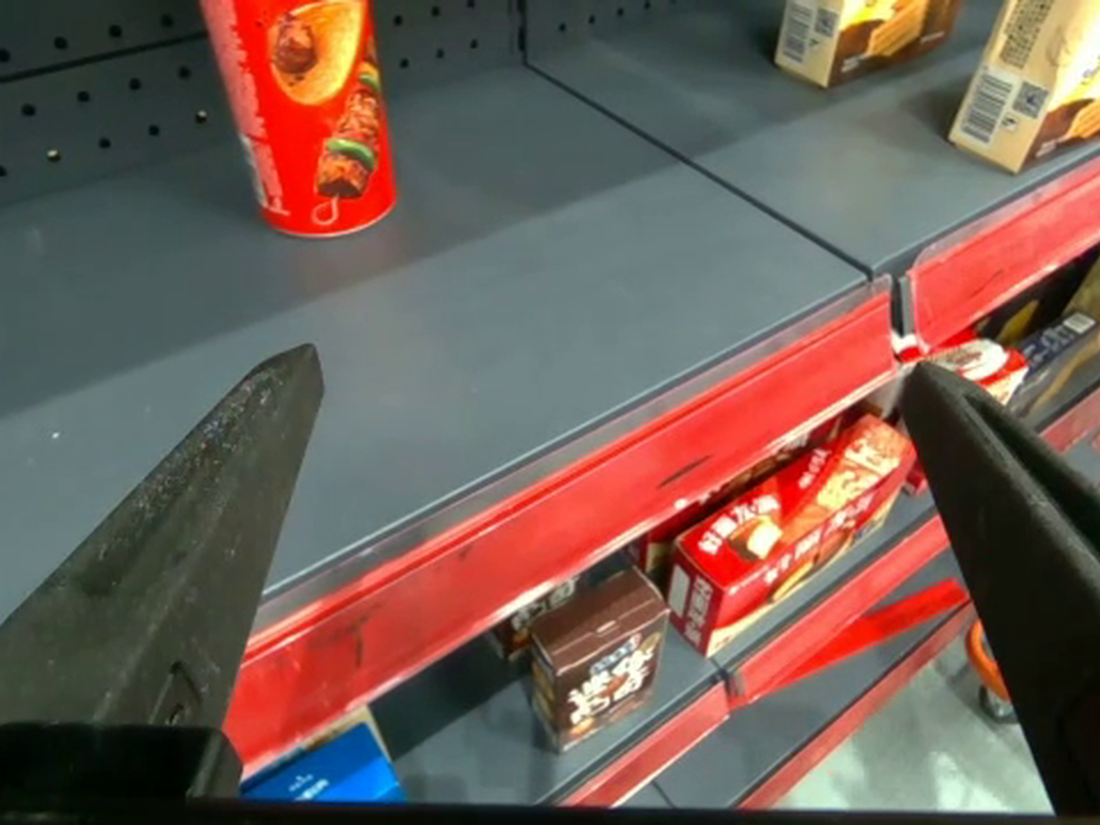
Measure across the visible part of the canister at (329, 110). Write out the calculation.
Real span ≈ 6.1 cm
Endpoints: (236, 123), (383, 103)
Apparent span = √((383 − 236)² + (123 − 103)²) = 148 px
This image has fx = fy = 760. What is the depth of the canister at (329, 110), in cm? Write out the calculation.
Depth = focal length × real span ÷ apparent span = 760 × 6.1 ÷ 148 = 31.3 cm
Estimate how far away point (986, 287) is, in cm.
36.2
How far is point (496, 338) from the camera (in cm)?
30.3
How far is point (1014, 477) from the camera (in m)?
0.096
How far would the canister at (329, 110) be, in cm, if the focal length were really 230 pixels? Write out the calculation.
Depth = focal length × real span ÷ apparent span = 230 × 6.1 ÷ 148 = 9.5 cm
